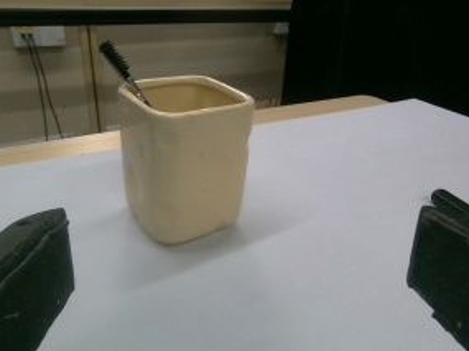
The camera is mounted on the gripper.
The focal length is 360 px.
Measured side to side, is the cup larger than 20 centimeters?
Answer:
Nope
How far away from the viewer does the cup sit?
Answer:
23.4 centimeters
